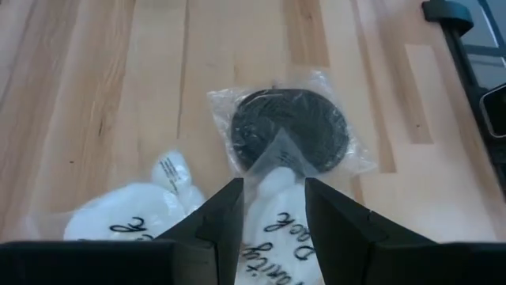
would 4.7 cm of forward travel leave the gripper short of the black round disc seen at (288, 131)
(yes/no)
Yes
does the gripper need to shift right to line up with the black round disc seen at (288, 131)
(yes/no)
Yes
